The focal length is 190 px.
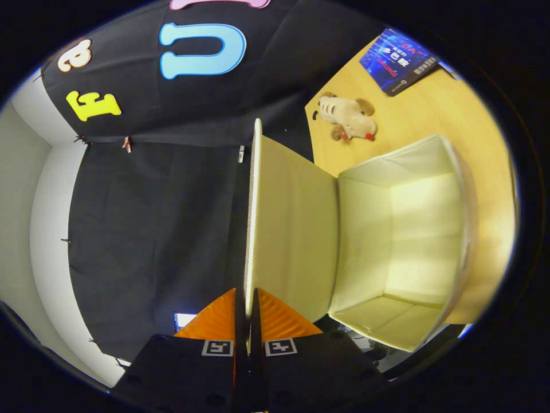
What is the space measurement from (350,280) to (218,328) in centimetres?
25.9

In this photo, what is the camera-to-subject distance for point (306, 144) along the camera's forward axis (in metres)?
1.076

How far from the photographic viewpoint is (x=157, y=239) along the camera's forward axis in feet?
2.647

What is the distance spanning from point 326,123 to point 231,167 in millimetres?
595

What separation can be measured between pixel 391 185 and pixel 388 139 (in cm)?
14.9

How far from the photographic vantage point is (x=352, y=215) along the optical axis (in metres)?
0.290

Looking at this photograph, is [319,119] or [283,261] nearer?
[283,261]

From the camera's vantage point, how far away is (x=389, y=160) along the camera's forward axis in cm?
22.0

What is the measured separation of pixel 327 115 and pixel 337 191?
0.381m

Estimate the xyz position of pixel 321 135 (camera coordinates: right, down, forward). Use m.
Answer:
(0.191, -0.320, 0.686)

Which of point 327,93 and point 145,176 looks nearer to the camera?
point 327,93

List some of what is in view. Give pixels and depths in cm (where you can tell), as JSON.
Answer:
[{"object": "storage box", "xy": [409, 241]}, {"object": "plush dog", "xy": [349, 117], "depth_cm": 41.7}, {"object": "dark blue booklet", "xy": [399, 60]}, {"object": "wooden table", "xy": [455, 115]}]

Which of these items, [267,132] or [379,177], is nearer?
[379,177]

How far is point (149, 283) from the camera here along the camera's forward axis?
72.7cm

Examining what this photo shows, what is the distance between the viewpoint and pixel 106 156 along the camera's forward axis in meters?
0.781

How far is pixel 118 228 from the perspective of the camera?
2.419ft

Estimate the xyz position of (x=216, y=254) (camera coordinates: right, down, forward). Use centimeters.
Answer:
(-29.0, 28.2, 89.0)

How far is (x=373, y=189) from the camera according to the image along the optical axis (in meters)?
0.322
